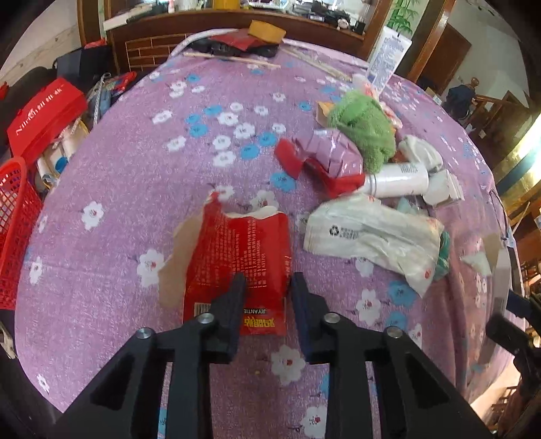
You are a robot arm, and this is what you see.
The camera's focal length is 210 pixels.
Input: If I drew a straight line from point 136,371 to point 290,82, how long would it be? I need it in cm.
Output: 37.1 cm
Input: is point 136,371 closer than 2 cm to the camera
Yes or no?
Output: No
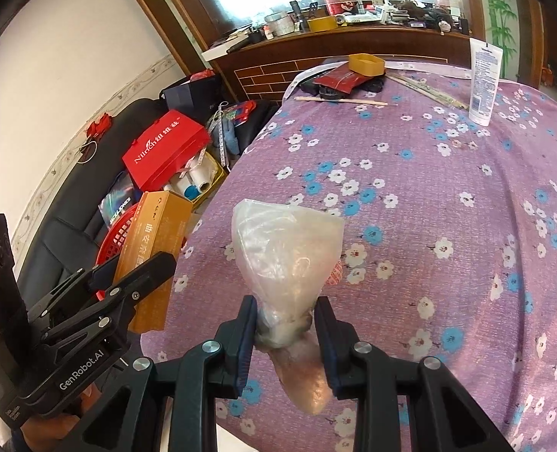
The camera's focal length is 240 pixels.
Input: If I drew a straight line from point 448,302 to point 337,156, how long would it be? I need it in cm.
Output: 24.6 cm
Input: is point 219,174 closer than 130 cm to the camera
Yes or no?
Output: Yes
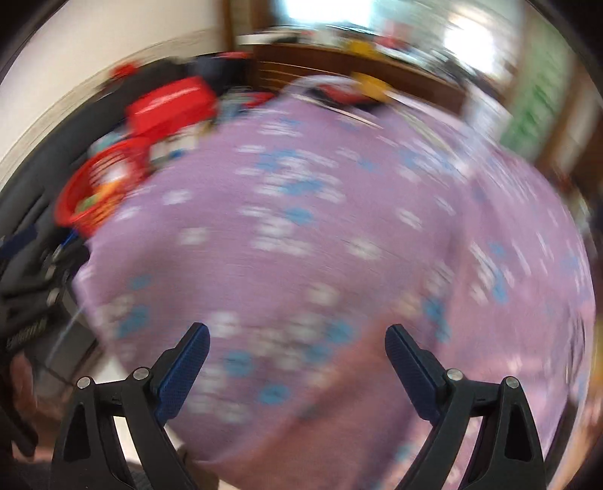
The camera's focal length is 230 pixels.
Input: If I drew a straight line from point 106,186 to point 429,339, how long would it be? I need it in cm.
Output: 54.9 cm
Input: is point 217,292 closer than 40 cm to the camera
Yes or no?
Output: Yes
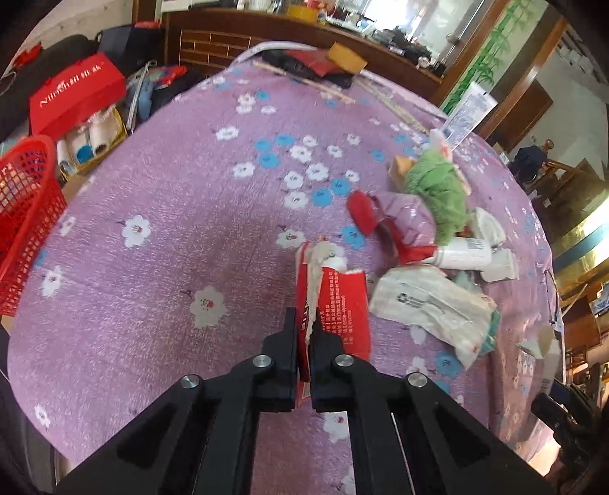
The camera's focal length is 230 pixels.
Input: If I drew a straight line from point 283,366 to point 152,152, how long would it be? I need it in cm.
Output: 21.5 cm
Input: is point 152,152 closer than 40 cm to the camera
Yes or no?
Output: Yes
